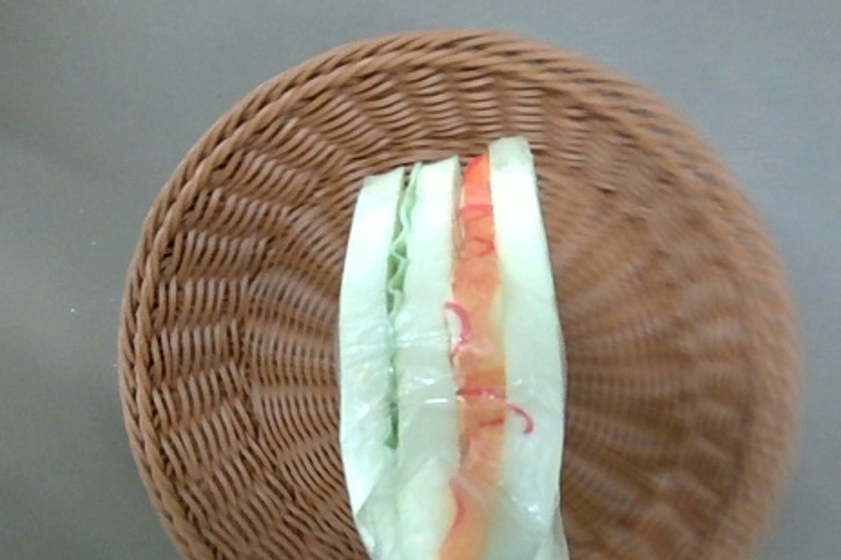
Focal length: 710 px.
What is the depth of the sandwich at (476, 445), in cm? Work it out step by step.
True span ≈ 4.8 cm
Opposite edges: (341, 449), (562, 443)
Apparent span = √((562 − 341)² + (449 − 443)²) = 221 px
Distance from the camera = focal length × true span ÷ apparent span = 710 × 4.8 ÷ 221 = 15.4 cm
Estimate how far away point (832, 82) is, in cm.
31.4
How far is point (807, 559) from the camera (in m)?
0.347
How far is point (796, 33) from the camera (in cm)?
31.3
